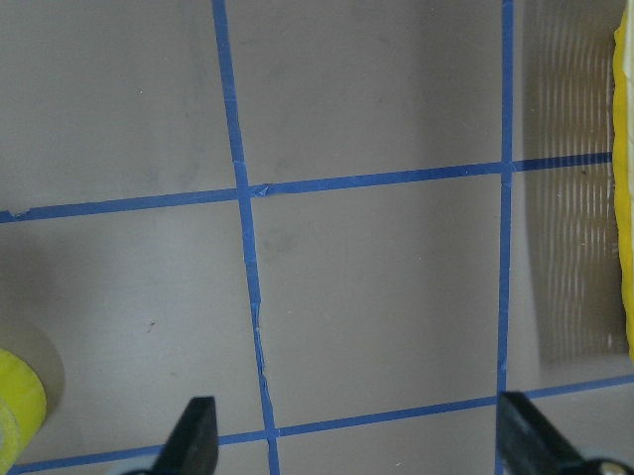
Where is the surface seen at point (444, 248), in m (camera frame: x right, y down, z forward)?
(0.119, 0.010, 0.426)

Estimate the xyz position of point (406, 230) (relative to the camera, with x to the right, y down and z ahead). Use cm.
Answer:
(8.1, -0.6, 41.7)

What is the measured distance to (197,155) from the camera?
1.252ft

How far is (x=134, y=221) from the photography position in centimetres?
39.0

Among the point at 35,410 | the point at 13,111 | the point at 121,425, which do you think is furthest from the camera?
the point at 121,425

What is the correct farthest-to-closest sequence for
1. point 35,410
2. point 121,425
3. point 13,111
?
1. point 121,425
2. point 35,410
3. point 13,111

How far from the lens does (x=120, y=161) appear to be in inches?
14.82

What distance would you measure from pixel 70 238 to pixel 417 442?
1.268 ft

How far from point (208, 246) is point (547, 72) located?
332 mm

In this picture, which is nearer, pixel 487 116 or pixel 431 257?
pixel 487 116

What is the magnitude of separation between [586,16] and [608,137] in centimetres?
10.8

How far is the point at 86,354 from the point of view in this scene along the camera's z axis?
1.360ft

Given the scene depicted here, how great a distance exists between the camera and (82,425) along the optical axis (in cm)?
43.1

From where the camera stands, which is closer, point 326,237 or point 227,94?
point 227,94

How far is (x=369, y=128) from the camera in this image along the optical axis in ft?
1.284

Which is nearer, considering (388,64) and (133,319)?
(388,64)

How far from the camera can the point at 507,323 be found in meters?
0.452

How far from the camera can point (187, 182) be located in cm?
38.6

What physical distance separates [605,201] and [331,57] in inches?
11.49

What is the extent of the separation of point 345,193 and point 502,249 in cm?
16.1

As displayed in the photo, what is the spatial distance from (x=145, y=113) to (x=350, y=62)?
172 millimetres

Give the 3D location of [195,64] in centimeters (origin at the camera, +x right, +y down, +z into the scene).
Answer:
(-9.6, -13.7, 36.5)

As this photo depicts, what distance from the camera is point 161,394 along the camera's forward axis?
1.414 feet
